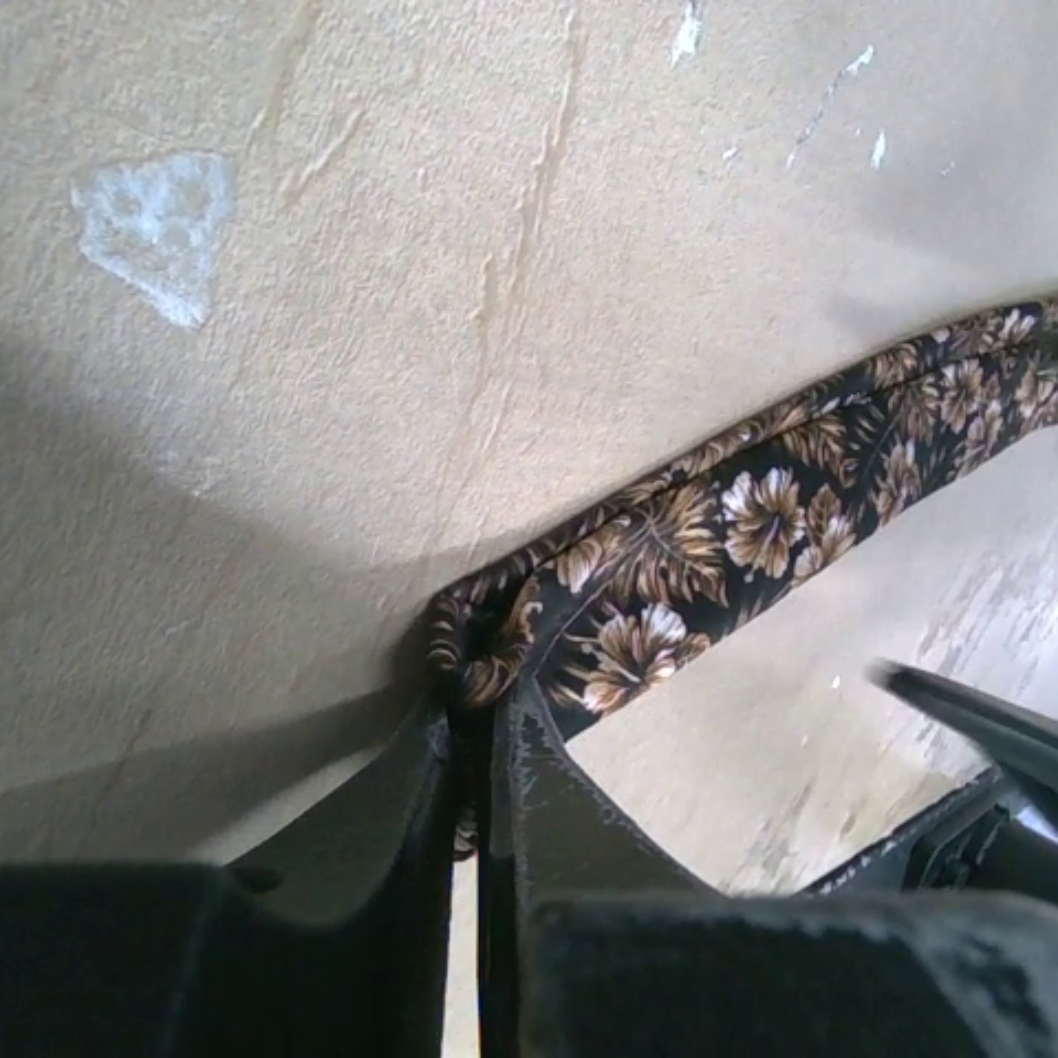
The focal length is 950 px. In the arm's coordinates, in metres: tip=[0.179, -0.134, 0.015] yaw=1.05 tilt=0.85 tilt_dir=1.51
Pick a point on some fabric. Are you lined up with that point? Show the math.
Fabric: pixel (605, 605)
Spot straight below the gripper: (448, 672)
Gap right in the picture ≈ 0.028 m
Gap up in the picture ≈ 0.004 m
Picture right, in the arm's axes = (cos(yaw), sin(yaw)) = (cos(1.05), sin(1.05)) = (0.498, 0.867)
Picture up, in the arm's axes = (-sin(yaw), cos(yaw)) = (-0.867, 0.498)
Move = gap right * picture right + gap up * picture up = 0.028 * (0.498, 0.867) + 0.004 * (-0.867, 0.498) = (0.010, 0.026) m
Target = tip + move = (0.179, -0.134) + (0.010, 0.026) = (0.189, -0.108) m
Distance to move = sqrt(0.010^2 + 0.026^2) = 0.028 m
Lined up (within 0.02 m)? 0.028 >= 0.02, so no
